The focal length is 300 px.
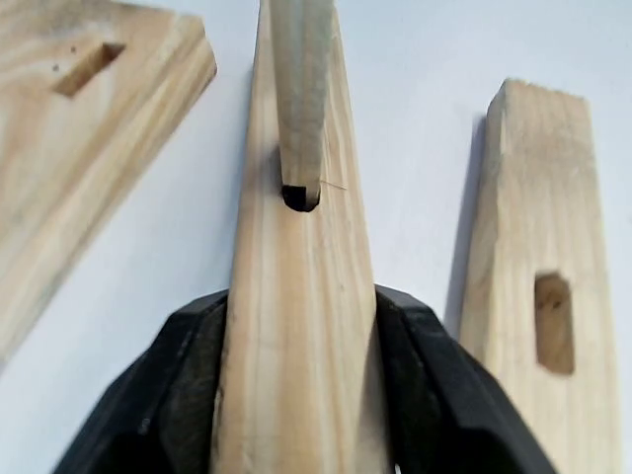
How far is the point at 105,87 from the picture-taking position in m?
0.127

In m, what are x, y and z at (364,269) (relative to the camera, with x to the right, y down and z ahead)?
(0.016, 0.002, 0.088)

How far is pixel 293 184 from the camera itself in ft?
0.284

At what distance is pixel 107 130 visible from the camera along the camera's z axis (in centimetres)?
12.1

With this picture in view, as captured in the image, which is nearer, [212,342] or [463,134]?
[212,342]

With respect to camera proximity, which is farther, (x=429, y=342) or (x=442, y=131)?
(x=442, y=131)

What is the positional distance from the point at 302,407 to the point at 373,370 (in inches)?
0.80

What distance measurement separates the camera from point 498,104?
0.148m

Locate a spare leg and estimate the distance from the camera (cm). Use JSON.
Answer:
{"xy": [533, 295], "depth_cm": 10.3}

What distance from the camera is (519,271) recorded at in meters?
0.106

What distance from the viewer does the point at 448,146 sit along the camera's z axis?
155mm

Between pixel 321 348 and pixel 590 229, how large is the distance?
0.116 meters

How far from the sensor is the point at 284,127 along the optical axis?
6.8cm

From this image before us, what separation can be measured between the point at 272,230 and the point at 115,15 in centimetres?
15.0

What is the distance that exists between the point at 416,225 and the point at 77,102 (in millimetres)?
152

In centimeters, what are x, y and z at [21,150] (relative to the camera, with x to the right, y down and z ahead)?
(-10.7, -4.2, 11.0)

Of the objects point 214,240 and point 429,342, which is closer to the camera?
point 429,342

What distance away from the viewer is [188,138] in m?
0.150
